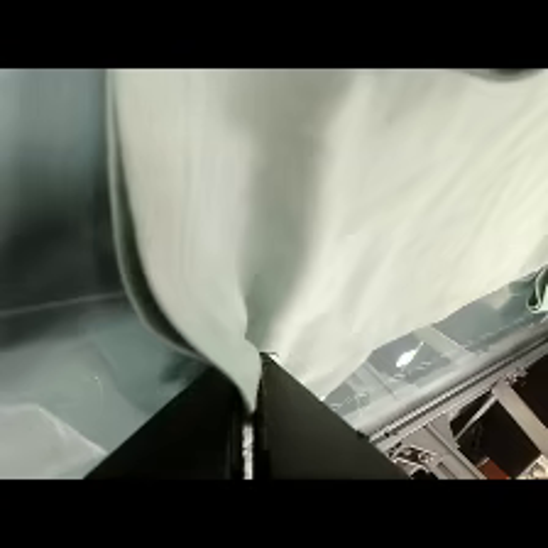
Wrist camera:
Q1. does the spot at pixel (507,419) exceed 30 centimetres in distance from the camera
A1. yes

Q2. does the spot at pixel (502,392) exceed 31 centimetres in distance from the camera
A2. yes

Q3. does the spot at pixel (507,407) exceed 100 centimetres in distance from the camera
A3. no

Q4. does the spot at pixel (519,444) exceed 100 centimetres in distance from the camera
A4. no

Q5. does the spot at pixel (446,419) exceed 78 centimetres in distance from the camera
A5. no

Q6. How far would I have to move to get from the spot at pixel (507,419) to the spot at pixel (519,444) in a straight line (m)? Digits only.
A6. 0.027

